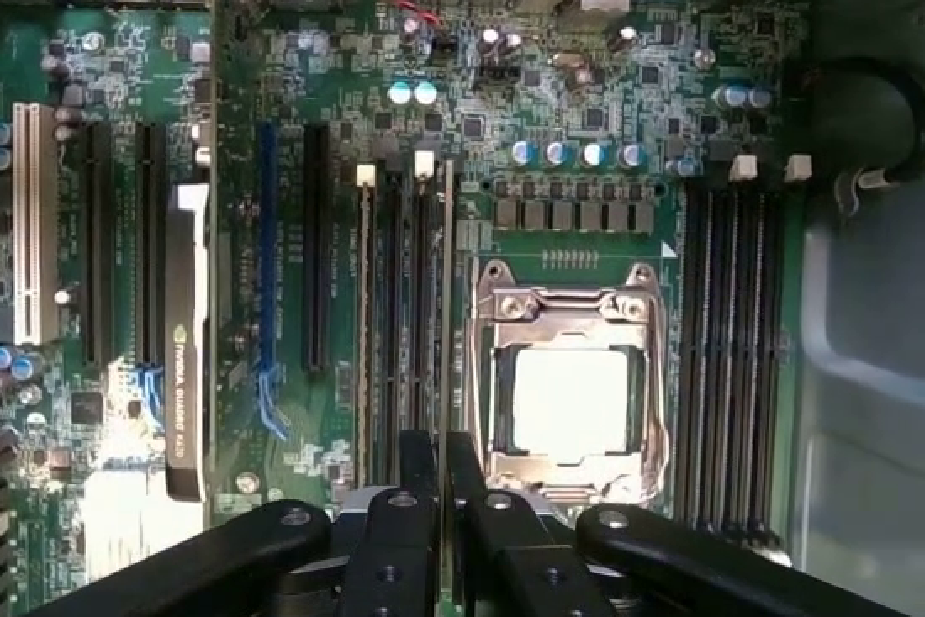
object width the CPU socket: 7.4cm
